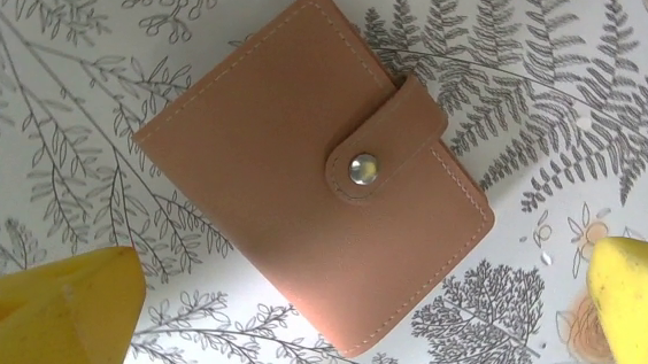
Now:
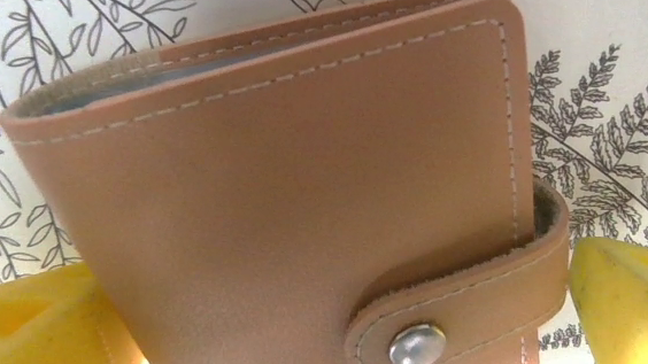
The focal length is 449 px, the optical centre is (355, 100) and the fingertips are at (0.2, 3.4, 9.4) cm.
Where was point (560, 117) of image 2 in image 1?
[397, 39]
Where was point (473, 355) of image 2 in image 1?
[406, 168]
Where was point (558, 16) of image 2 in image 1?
out of view
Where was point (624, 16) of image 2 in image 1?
out of view
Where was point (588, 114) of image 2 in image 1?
[411, 30]
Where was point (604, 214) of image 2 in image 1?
[461, 80]
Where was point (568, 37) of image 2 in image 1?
out of view
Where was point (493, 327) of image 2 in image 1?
[405, 147]
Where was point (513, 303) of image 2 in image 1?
[404, 129]
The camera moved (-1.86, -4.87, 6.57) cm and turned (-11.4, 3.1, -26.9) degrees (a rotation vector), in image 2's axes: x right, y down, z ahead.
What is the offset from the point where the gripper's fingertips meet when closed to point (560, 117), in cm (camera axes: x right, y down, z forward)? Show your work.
Match in image 1: (397, 39)
Lens distortion: small
With the camera's turn undone = (397, 39) rotated by (11.4, -3.1, 26.9) degrees = (420, -30)
Parallax in y = -30 − 117 = -147 px
Pixels from centre = -30 − 100 = -130 px
Depth = (focal length × move down − pixels from centre × move ahead) / parallax = (449 × (-4.87) − (-130) × 6.57) / (-147) = (-2186.63 − (-854.1)) / (-147) = -1332.53 / (-147) = 9.1 cm
Right of the camera = (x − centre x) × depth / focal length = (560 − 355) × 9.1 / 449 = 4.2 cm
Down from the camera = (y − centre y) × depth / focal length = (117 − 100) × 9.1 / 449 = 0.3 cm
Offset = (right, down, depth) − fingertips = (4.2, 0.3, 9.1) − (0.2, 3.4, 9.4) = (4.0, -3.1, -0.3) cm
Would the fingertips close on that exact spot? no
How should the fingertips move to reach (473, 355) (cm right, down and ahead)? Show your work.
Match in image 1: (406, 168)
Lens distortion: small
With the camera's turn undone = (406, 168) rotated by (11.4, -3.1, 26.9) degrees = (367, 91)
Parallax in y = 91 − 355 = -264 px
Pixels from centre = 91 − 100 = -9 px
Depth = (focal length × move down − pixels from centre × move ahead) / parallax = (449 × (-4.87) − (-9) × 6.57) / (-264) = (-2186.63 − (-59.13)) / (-264) = -2127.5 / (-264) = 8.1 cm
Right of the camera = (x − centre x) × depth / focal length = (473 − 355) × 8.1 / 449 = 2.1 cm
Down from the camera = (y − centre y) × depth / focal length = (355 − 100) × 8.1 / 449 = 4.6 cm
Offset = (right, down, depth) − fingertips = (2.1, 4.6, 8.1) − (0.2, 3.4, 9.4) = (1.9, 1.2, -1.3) cm
Would the fingertips close on that exact spot? yes
